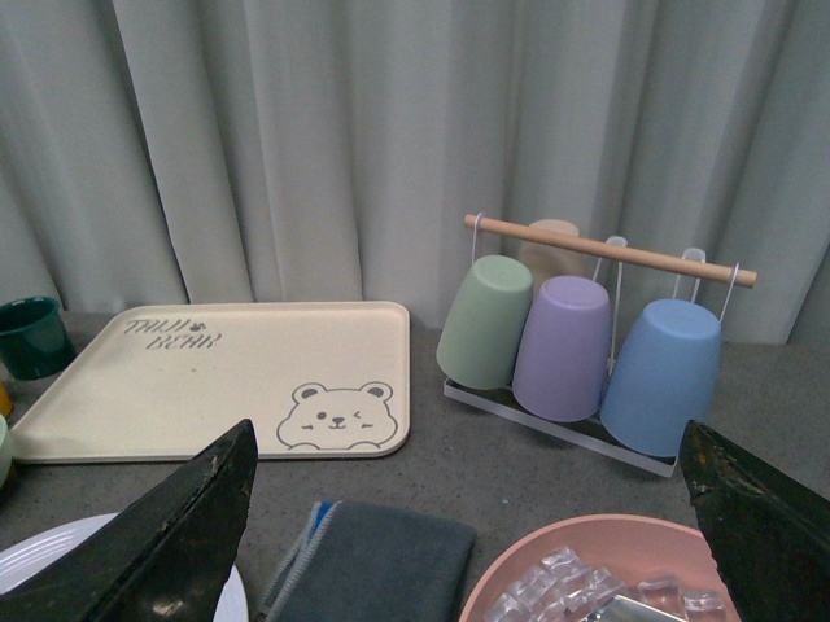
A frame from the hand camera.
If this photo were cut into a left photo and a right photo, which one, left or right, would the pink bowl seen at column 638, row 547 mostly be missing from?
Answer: left
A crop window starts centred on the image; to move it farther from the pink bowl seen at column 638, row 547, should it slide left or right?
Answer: left
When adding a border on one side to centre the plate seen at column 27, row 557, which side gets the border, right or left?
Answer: left
